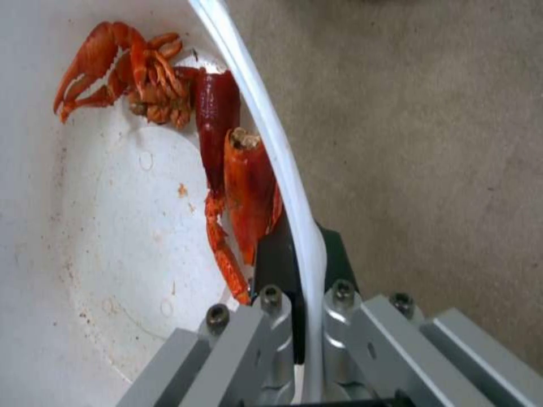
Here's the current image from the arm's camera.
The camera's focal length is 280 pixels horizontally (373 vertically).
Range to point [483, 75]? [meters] Around 0.585 m.
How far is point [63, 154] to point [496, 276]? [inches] Best guess: 31.0 in.
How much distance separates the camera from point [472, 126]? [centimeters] Point [472, 126] sits about 60.1 cm away.
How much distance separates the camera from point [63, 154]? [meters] 0.194 m, roughly.
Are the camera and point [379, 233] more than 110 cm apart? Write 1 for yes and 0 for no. 0
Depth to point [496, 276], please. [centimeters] Its depth is about 61.3 cm.
